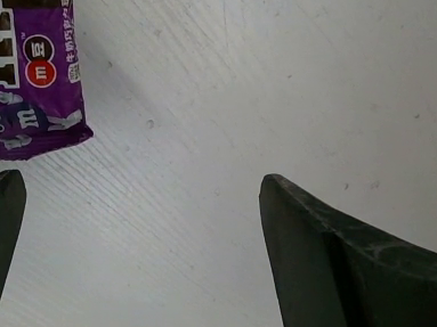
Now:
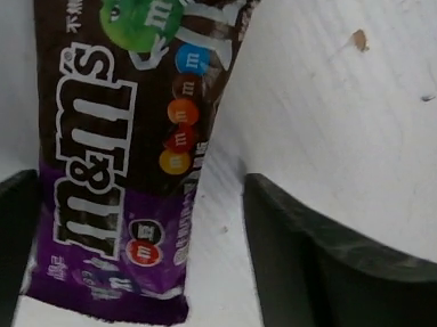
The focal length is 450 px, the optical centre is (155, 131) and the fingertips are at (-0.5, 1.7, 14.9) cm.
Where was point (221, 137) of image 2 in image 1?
out of view
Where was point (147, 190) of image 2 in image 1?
[31, 6]
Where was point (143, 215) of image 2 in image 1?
[32, 32]
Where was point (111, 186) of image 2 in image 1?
[0, 10]
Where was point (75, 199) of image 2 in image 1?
out of view
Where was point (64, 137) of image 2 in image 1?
out of view
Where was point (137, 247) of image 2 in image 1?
[34, 69]
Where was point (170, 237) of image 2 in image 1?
[60, 50]
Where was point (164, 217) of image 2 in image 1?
[50, 29]
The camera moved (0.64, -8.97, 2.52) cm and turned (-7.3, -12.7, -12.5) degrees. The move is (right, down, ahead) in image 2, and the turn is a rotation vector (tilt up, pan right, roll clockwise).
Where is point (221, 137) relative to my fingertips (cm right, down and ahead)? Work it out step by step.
Match in image 1: out of view, so can't triangulate
Estimated depth ≈ 14.7 cm
Right of the camera = (x − centre x) × depth ÷ focal length = (221 − 155) × 14.7 ÷ 450 = 2.2 cm
Down from the camera = (y − centre y) × depth ÷ focal length = (137 − 131) × 14.7 ÷ 450 = 0.2 cm
Offset = (right, down, depth) − fingertips = (2.2, 0.2, 14.7) − (-0.5, 1.7, 14.9) = (2.7, -1.5, -0.2) cm
Would closing now pinch that exact spot? maybe
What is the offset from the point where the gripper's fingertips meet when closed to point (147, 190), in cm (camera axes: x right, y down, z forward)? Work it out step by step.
Match in image 1: (31, 6)
Lens distortion: small
Corrected for the turn = (31, 6) rotated by (7.3, 12.7, 12.5) degrees = (166, -67)
Shift in y = -67 − 190 = -257 px
Pixels from centre = -67 − 131 = -198 px
Depth = (focal length × move down − pixels from centre × move ahead) ÷ shift = (450 × (-8.97) − (-198) × 2.52) ÷ (-257) = (-4036.5 − (-498.96)) ÷ (-257) = -3537.54 ÷ (-257) = 13.8 cm
Right of the camera = (x − centre x) × depth ÷ focal length = (147 − 155) × 13.8 ÷ 450 = -0.2 cm
Down from the camera = (y − centre y) × depth ÷ focal length = (190 − 131) × 13.8 ÷ 450 = 1.8 cm
Offset = (right, down, depth) − fingertips = (-0.2, 1.8, 13.8) − (-0.5, 1.7, 14.9) = (0.3, 0.1, -1.1) cm
Would closing now pinch that exact spot? yes
